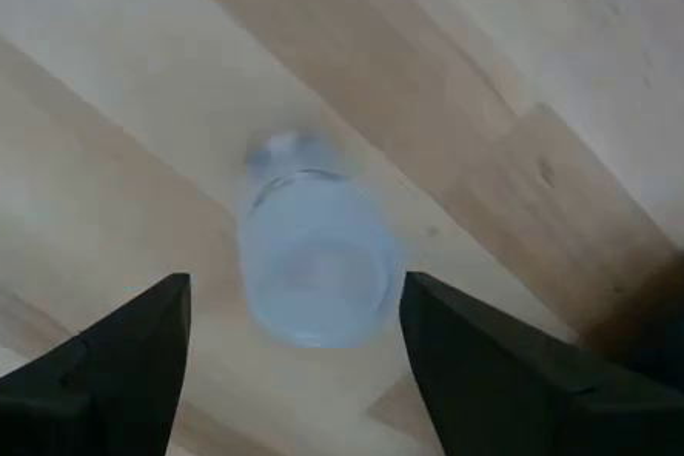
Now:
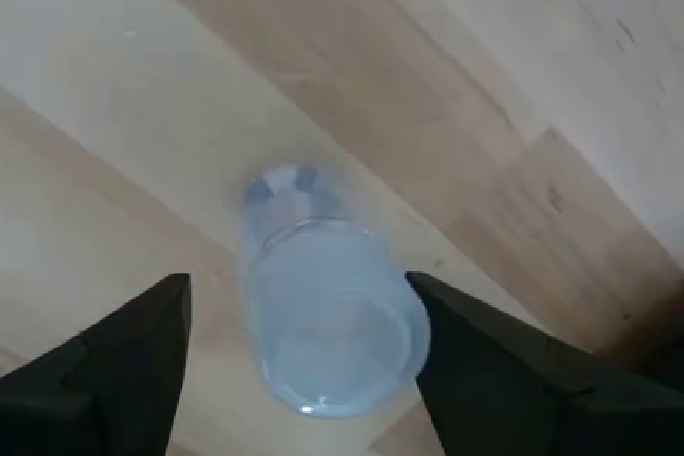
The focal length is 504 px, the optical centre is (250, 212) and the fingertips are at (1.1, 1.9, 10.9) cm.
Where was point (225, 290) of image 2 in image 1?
[227, 253]
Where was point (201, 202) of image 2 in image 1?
[206, 169]
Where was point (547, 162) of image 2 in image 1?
[539, 136]
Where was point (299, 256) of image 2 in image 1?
[289, 206]
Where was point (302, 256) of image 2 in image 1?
[292, 206]
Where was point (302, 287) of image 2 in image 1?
[288, 230]
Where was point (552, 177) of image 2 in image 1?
[543, 151]
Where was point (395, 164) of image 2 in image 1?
[390, 134]
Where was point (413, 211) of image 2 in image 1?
[408, 181]
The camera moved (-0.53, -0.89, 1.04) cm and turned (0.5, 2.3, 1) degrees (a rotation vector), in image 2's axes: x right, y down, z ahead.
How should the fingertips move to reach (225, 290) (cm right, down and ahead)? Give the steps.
Same point in image 1: (227, 253)
Lens distortion: small
With the camera's turn undone = (227, 253) rotated by (-0.5, -2.3, -1) degrees = (207, 258)
Parallax in y = 258 - 290 = -32 px
Pixels from centre = 258 - 212 = 46 px
Depth = (focal length * move down - pixels from centre * move ahead) / parallax = (504 * (-0.89) - 46 * 1.04) / (-32) = (-448.56 - 47.84) / (-32) = -496.4 / (-32) = 15.5 cm
Right of the camera = (x - centre x) * depth / focal length = (225 - 250) * 15.5 / 504 = -0.8 cm
Down from the camera = (y - centre y) * depth / focal length = (290 - 212) * 15.5 / 504 = 2.4 cm
From the fingertips = (right, down, depth) - fingertips = (-0.8, 2.4, 15.5) - (1.1, 1.9, 10.9) = (-1.9, 0.5, 4.6) cm
Between the fingers? no
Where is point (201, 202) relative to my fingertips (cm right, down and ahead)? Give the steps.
Same point in image 1: (206, 169)
Lens distortion: small
With the camera's turn undone = (206, 169) rotated by (-0.5, -2.3, -1) degrees = (185, 174)
Parallax in y = 174 - 202 = -28 px
Pixels from centre = 174 - 212 = -38 px
Depth = (focal length * move down - pixels from centre * move ahead) / parallax = (504 * (-0.89) - (-38) * 1.04) / (-28) = (-448.56 - (-39.52)) / (-28) = -409.04 / (-28) = 14.6 cm
Right of the camera = (x - centre x) * depth / focal length = (201 - 250) * 14.6 / 504 = -1.4 cm
Down from the camera = (y - centre y) * depth / focal length = (202 - 212) * 14.6 / 504 = -0.3 cm
From the fingertips = (right, down, depth) - fingertips = (-1.4, -0.3, 14.6) - (1.1, 1.9, 10.9) = (-2.5, -2.2, 3.7) cm
Between the fingers? no
